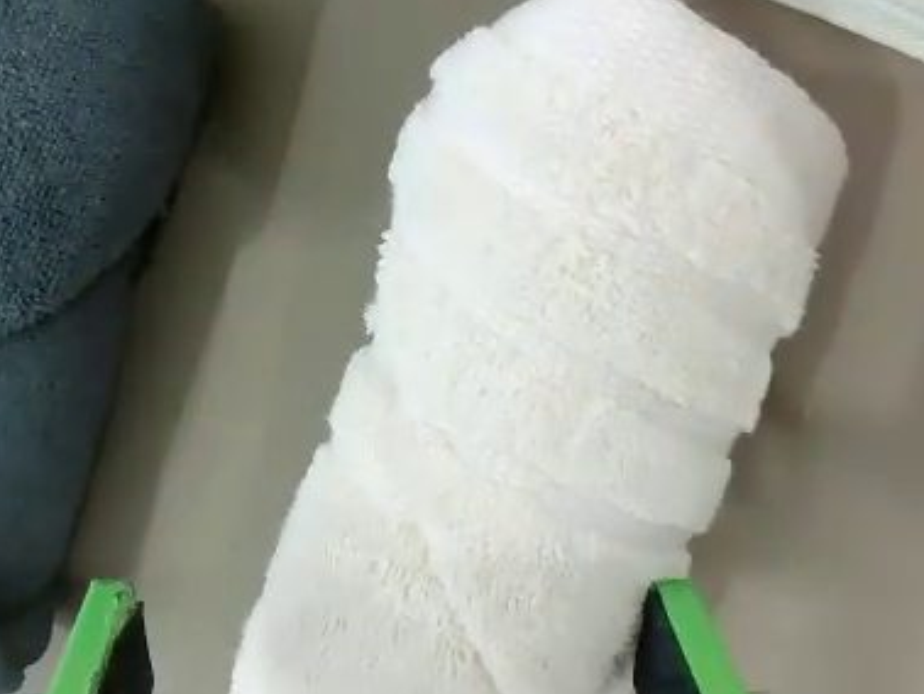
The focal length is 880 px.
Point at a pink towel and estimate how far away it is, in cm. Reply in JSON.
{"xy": [541, 467], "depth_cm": 13.1}
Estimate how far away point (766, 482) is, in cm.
17.5
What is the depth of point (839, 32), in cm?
16.3
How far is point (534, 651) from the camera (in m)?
0.14
